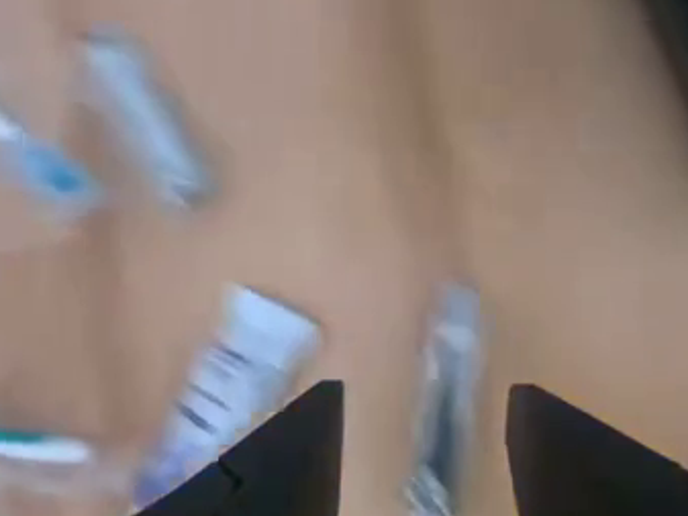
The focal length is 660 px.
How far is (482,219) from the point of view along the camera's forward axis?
0.222 m

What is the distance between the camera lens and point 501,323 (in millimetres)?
216

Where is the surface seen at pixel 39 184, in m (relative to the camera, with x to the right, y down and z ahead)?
(-0.116, -0.028, 0.262)

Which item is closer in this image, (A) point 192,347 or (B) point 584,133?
(B) point 584,133

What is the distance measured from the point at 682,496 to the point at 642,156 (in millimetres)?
170

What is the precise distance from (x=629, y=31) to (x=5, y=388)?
258 mm

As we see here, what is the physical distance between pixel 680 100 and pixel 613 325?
0.076 meters

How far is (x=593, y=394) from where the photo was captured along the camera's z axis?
207mm

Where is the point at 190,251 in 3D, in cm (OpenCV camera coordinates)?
(-5.5, -0.2, 24.5)

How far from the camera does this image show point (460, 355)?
0.213 metres

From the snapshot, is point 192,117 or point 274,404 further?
point 192,117

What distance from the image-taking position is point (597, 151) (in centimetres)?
21.5

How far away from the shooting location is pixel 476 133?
0.225 meters

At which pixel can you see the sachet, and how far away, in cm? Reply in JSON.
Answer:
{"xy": [439, 408], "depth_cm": 21.4}

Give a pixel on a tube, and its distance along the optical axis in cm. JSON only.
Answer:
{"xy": [219, 396], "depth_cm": 22.0}

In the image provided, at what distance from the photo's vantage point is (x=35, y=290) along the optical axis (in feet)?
0.846

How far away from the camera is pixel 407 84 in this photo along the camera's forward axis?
233mm
